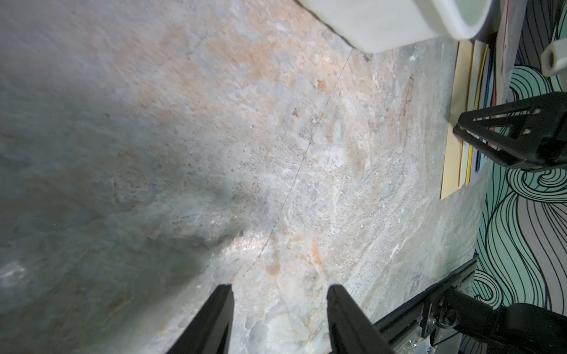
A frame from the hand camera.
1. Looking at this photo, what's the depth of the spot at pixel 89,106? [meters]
0.074 m
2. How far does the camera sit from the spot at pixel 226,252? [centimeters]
11.4 cm
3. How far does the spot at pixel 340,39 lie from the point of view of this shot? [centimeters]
14.3 cm
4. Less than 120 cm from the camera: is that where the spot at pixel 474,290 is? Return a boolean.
true
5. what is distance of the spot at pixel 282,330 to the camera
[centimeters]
14.9 cm
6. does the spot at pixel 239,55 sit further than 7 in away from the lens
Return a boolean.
false
